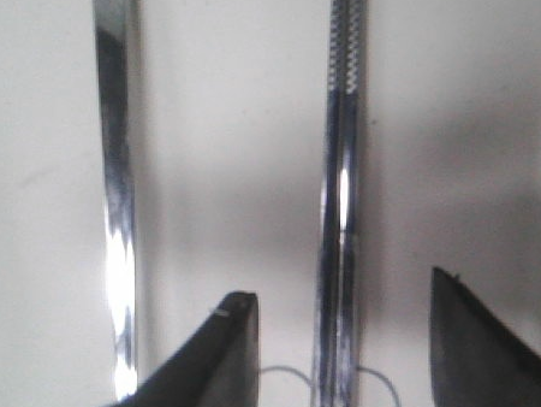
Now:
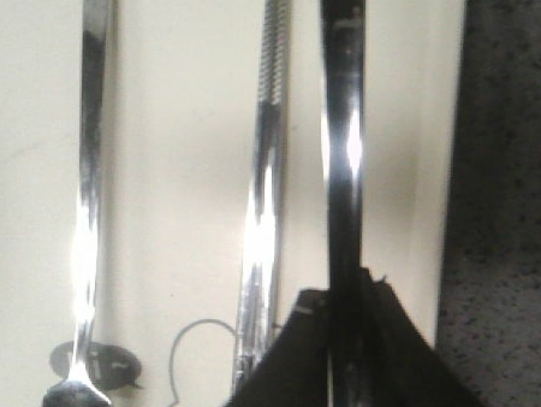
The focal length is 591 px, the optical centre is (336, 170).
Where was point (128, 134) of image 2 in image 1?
[162, 145]
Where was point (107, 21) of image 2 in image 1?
[125, 2]
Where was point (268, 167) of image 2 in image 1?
[343, 175]
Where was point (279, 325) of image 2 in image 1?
[364, 367]
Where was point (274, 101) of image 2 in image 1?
[349, 89]
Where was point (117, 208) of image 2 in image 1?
[155, 239]
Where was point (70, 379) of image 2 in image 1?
out of view
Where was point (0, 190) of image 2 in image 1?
[8, 226]
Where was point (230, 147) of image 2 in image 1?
[292, 152]
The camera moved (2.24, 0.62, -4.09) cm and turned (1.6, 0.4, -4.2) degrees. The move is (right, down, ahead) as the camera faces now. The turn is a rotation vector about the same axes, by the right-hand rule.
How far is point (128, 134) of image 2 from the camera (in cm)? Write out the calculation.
In image 1: (162, 145)
Lens distortion: small
With the camera's turn undone = (162, 145) rotated by (-1.6, -0.4, 4.2) degrees = (159, 149)
Parallax in x = 159 - 128 = 31 px
Pixels from centre = 159 - 336 = -177 px
Depth = (focal length × move right - pixels from centre × move ahead) / parallax = (591 × 2.24 - (-177) × (-4.09)) / 31 = (1323.84 - 723.93) / 31 = 599.91 / 31 = 19.4 cm
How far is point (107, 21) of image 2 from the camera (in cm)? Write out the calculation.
In image 1: (125, 2)
Lens distortion: small
With the camera's turn undone = (125, 2) rotated by (-1.6, -0.4, 4.2) degrees = (134, 4)
Parallax in x = 134 - 107 = 27 px
Pixels from centre = 134 - 336 = -202 px
Depth = (focal length × move right - pixels from centre × move ahead) / parallax = (591 × 2.24 - (-202) × (-4.09)) / 27 = (1323.84 - 826.18) / 27 = 497.66 / 27 = 18.4 cm
